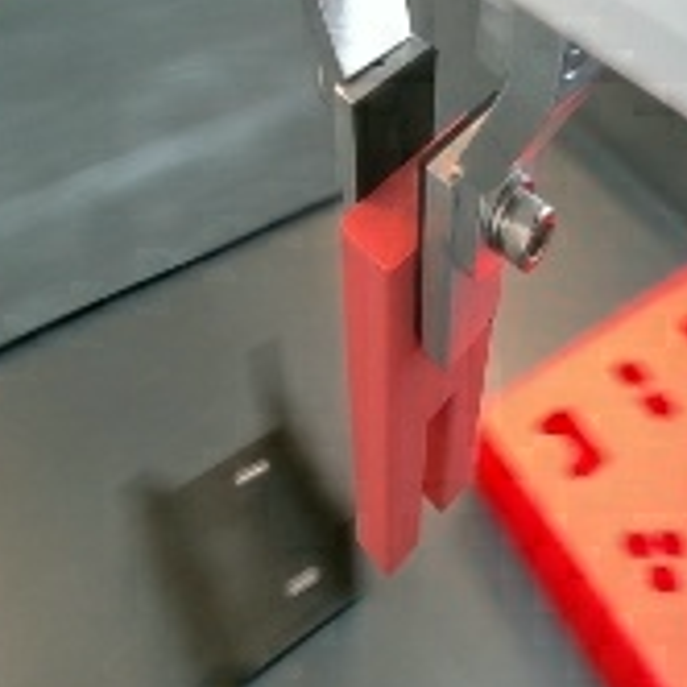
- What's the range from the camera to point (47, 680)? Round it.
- 15 inches
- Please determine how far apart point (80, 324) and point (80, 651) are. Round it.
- 9 inches
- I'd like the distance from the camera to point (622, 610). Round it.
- 14 inches
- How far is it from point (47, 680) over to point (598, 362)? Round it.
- 15 inches
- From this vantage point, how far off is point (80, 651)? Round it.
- 16 inches
